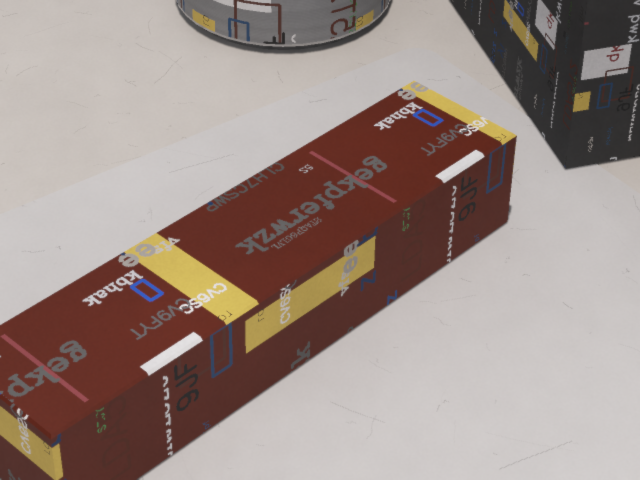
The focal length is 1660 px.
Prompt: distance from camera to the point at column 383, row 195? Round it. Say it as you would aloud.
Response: forty-nine centimetres

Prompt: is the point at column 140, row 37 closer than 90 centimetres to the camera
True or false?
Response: true

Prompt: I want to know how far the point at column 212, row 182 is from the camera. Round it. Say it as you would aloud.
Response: fifty-six centimetres

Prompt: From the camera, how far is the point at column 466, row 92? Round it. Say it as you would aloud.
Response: sixty centimetres

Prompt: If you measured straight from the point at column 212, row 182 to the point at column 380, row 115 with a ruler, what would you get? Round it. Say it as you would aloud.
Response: seven centimetres

